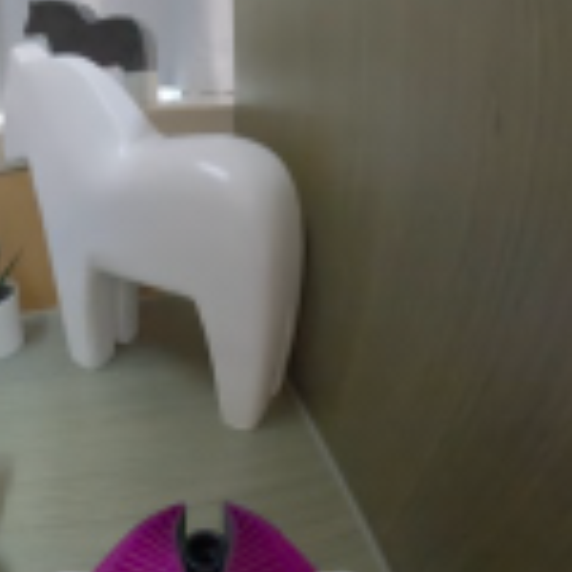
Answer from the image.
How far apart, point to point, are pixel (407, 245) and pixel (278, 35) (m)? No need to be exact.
0.18
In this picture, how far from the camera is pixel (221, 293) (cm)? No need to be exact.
23
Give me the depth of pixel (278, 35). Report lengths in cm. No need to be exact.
25
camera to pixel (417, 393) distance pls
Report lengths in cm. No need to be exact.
18
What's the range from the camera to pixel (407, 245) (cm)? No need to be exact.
18
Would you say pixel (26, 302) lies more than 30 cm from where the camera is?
Yep
